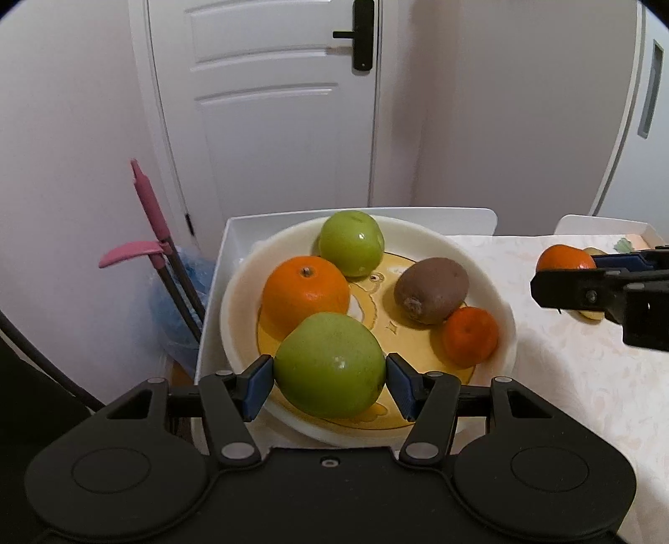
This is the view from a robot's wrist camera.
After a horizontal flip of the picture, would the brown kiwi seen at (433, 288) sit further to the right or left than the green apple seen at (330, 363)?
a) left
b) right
a
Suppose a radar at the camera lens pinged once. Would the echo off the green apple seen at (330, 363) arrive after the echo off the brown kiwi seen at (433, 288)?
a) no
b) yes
a
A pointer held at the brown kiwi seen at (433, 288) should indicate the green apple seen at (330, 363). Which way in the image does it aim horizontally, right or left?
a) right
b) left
b
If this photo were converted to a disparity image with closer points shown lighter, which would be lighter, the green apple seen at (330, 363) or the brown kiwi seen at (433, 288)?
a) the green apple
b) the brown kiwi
a
